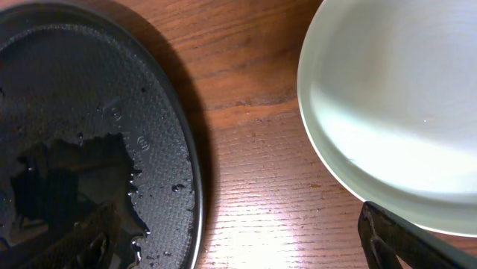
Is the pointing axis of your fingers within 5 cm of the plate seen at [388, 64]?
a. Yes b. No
b
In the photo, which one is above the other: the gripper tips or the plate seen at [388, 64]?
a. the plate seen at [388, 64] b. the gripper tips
a
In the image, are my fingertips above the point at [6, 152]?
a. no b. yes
a
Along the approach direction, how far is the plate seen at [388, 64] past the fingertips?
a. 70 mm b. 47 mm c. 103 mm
c
